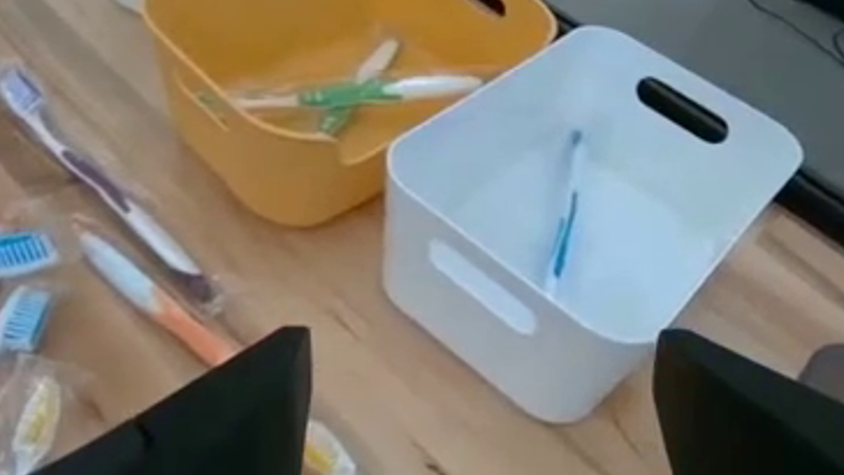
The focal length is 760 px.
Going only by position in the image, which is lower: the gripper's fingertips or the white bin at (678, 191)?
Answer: The gripper's fingertips.
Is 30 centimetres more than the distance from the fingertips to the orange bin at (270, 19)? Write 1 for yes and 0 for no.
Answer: 0
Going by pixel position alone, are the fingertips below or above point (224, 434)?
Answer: Above.
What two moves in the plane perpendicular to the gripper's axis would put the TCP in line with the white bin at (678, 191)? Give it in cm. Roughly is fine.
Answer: Right by 14 centimetres, then down by 8 centimetres.
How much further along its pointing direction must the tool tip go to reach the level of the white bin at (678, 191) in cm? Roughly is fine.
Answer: Roughly 32 centimetres.
